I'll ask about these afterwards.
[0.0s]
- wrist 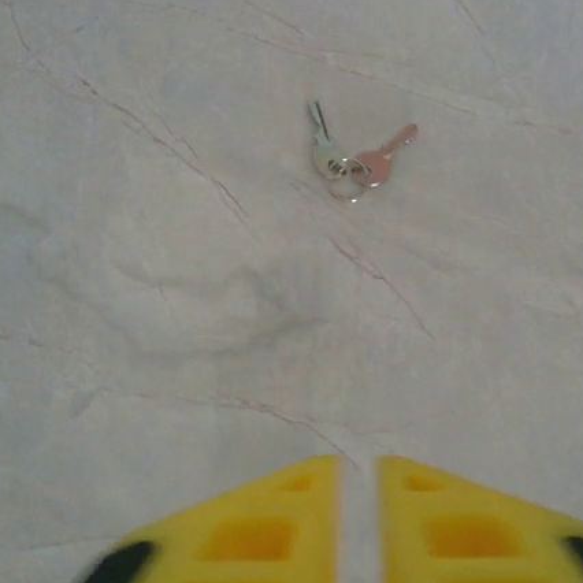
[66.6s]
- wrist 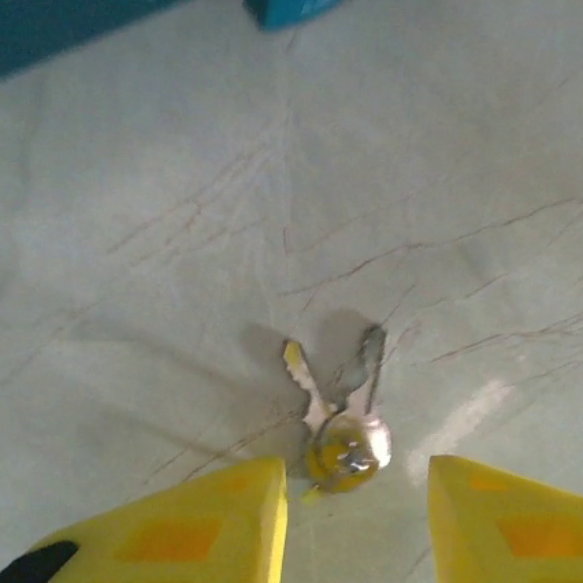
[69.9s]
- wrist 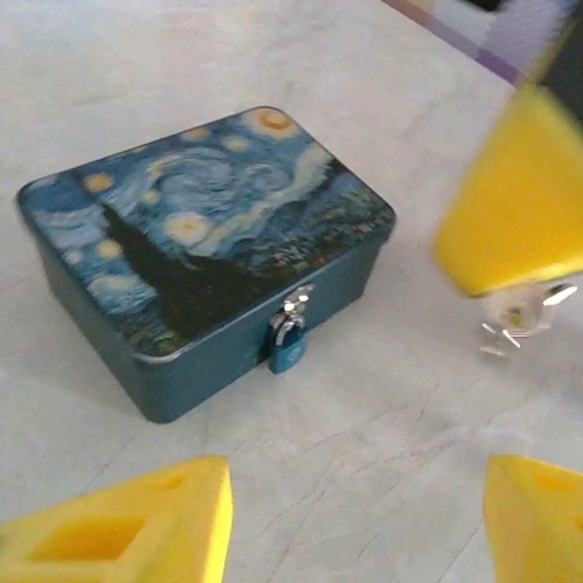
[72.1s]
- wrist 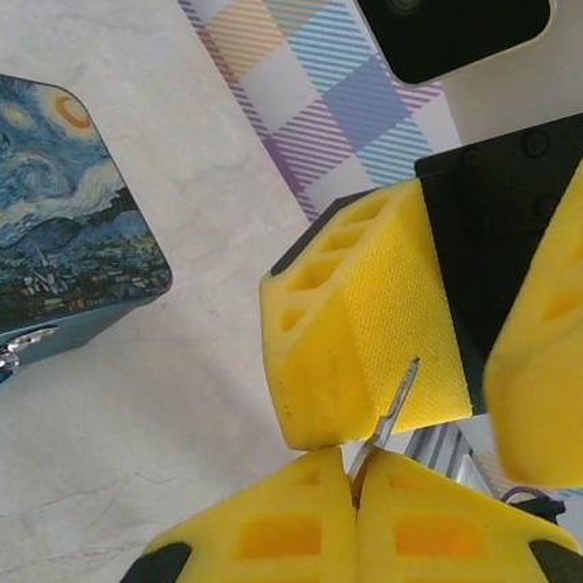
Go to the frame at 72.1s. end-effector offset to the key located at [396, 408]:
0.007 m to the right / 0.006 m up / 0.013 m forward
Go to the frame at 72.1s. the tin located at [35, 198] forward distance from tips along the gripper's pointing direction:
0.168 m
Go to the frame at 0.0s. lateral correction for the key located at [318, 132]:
0.013 m to the left
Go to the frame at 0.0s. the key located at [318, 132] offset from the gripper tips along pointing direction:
0.128 m
